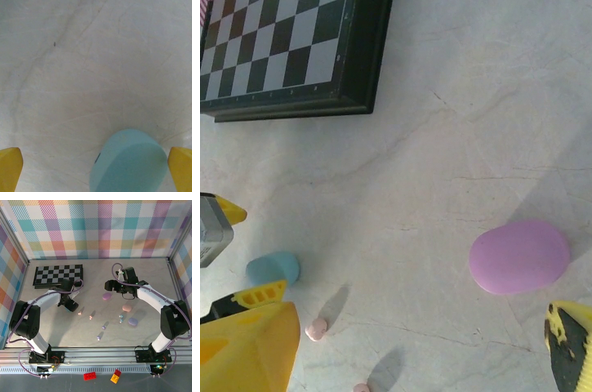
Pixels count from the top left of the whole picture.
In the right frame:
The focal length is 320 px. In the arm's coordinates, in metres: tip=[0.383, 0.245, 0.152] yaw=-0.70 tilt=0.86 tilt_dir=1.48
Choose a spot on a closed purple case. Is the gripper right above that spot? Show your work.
Closed purple case: at (519, 255)
Spot straight below the gripper: (529, 290)
Offset right in the picture ≈ -0.004 m
Offset up in the picture ≈ 0.020 m
Picture right, in the arm's axes = (cos(yaw), sin(yaw)) = (cos(-0.70), sin(-0.70)) = (0.765, -0.644)
Picture up, in the arm's axes = (-sin(yaw), cos(yaw)) = (0.644, 0.765)
Move = offset right × picture right + offset up × picture up = -0.004 × (0.765, -0.644) + 0.020 × (0.644, 0.765) = (0.010, 0.018) m
New position = tip + move = (0.383, 0.245) + (0.010, 0.018) = (0.393, 0.263) m
Length of the move = √(0.010² + 0.018²) = 0.021 m
Lined up (within 0.02 m)? 0.021 ≥ 0.02, so no
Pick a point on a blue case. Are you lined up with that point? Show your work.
Blue case: at (272, 267)
Spot straight below the gripper: (529, 290)
Offset right in the picture ≈ -0.257 m
Offset up in the picture ≈ 0.015 m
Picture right, in the arm's axes = (cos(yaw), sin(yaw)) = (cos(-0.70), sin(-0.70)) = (0.765, -0.644)
Picture up, in the arm's axes = (-sin(yaw), cos(yaw)) = (0.644, 0.765)
Move = offset right × picture right + offset up × picture up = -0.257 × (0.765, -0.644) + 0.015 × (0.644, 0.765) = (-0.187, 0.177) m
New position = tip + move = (0.383, 0.245) + (-0.187, 0.177) = (0.196, 0.422) m
Length of the move = √((-0.187)² + 0.177²) = 0.257 m
Lined up (within 0.02 m)? 0.257 ≥ 0.02, so no
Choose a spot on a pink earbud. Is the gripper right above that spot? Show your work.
Pink earbud: at (316, 328)
Spot straight below the gripper: (529, 290)
Offset right in the picture ≈ -0.207 m
Offset up in the picture ≈ -0.043 m
Picture right, in the arm's axes = (cos(yaw), sin(yaw)) = (cos(-0.70), sin(-0.70)) = (0.765, -0.644)
Picture up, in the arm's axes = (-sin(yaw), cos(yaw)) = (0.644, 0.765)
Move = offset right × picture right + offset up × picture up = -0.207 × (0.765, -0.644) + (-0.043) × (0.644, 0.765) = (-0.186, 0.100) m
New position = tip + move = (0.383, 0.245) + (-0.186, 0.100) = (0.197, 0.345) m
Length of the move = √((-0.186)² + 0.100²) = 0.211 m
Lined up (within 0.02 m)? 0.211 ≥ 0.02, so no
